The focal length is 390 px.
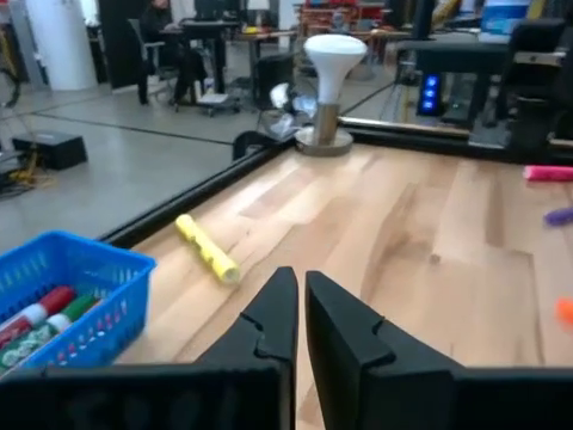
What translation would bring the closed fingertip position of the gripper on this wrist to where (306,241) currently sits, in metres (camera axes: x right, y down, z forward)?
(0.015, 0.008, 0.298)

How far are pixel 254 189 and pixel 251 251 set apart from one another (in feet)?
0.501

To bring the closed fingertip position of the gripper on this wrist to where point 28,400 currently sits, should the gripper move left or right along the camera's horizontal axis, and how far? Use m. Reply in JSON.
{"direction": "left", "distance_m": 0.029}

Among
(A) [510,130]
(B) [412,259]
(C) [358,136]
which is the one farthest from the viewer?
(C) [358,136]

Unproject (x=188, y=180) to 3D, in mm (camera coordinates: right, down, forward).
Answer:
(-681, -234, 2637)

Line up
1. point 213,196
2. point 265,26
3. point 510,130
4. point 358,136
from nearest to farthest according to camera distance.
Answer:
point 213,196 → point 510,130 → point 358,136 → point 265,26

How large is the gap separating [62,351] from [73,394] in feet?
0.698

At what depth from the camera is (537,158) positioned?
60.0 cm

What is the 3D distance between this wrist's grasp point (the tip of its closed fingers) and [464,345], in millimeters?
224

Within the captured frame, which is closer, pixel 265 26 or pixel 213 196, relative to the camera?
pixel 213 196

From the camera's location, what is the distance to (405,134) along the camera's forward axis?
70.2 centimetres

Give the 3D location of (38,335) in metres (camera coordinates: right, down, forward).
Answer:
(-0.171, 0.083, 0.256)

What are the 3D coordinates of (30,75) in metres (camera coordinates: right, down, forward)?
(-3.385, -1.838, 4.918)

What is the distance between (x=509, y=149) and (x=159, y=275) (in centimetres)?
55.5

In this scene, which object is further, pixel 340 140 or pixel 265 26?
pixel 265 26

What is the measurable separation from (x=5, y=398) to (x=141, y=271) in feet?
0.778

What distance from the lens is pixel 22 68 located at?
4856 mm

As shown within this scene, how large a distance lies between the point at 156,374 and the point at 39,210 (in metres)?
2.615

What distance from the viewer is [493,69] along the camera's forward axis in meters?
0.862

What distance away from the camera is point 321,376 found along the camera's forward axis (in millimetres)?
85

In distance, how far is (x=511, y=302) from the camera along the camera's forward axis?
323 millimetres

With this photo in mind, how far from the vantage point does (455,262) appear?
0.376 meters

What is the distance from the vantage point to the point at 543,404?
3.8 centimetres

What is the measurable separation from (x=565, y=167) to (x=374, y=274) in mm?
376

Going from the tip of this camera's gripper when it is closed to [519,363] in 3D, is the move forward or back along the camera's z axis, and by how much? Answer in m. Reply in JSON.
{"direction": "forward", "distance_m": 0.158}

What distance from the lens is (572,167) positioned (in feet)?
1.789

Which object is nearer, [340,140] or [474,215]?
[474,215]
